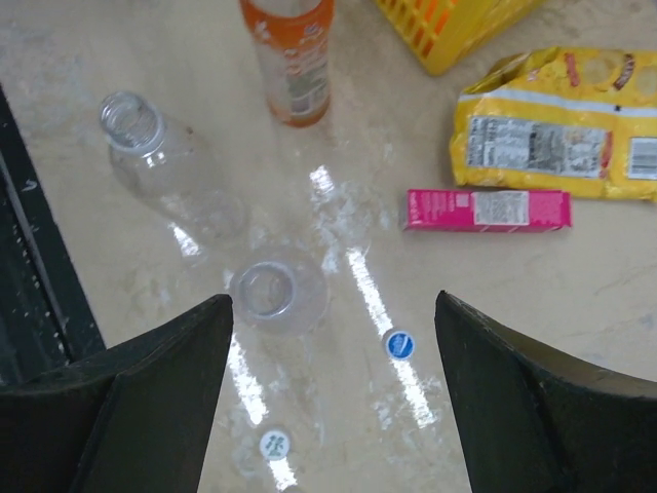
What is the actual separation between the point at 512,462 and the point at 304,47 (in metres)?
0.277

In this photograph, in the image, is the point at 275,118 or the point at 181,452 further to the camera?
the point at 275,118

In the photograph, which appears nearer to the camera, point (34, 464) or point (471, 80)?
point (34, 464)

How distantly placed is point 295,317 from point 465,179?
221mm

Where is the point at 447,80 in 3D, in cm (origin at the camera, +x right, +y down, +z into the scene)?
(12.1, -18.8, 43.9)

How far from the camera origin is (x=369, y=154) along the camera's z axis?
42.8 centimetres

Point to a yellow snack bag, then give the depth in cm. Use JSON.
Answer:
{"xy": [558, 128], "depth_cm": 40.9}

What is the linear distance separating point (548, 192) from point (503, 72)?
0.420ft

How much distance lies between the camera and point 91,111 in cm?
42.1

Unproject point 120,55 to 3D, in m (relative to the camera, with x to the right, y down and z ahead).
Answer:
(-0.231, -0.210, 0.427)

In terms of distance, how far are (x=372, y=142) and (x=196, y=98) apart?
0.630ft

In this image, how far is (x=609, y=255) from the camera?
0.429m

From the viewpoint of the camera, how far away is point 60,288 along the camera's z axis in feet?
1.329

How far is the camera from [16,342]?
1.293 ft

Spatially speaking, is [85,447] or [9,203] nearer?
[85,447]

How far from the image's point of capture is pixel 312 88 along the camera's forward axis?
348mm

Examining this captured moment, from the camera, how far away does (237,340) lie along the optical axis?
40.7cm

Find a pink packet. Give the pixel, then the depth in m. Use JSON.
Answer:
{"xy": [489, 207], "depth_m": 0.394}

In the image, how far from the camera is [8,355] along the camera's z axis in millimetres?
392
